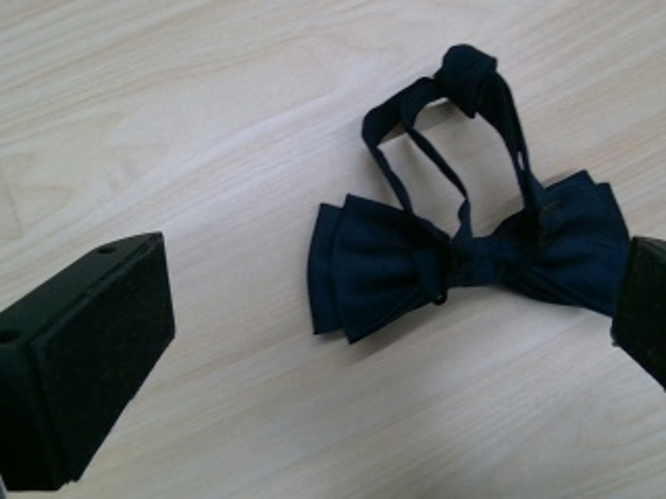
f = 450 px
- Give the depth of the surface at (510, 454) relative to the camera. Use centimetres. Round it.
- The surface at (510, 454) sits about 16 centimetres away.
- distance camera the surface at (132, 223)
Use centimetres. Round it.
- It's 18 centimetres away.
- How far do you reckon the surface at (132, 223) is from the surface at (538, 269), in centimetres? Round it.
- My estimate is 15 centimetres.
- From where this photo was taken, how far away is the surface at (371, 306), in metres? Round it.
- It's roughly 0.16 metres from the lens.
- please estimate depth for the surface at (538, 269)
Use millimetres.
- The surface at (538, 269) sits about 153 millimetres away.
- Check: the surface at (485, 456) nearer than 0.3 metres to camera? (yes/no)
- yes
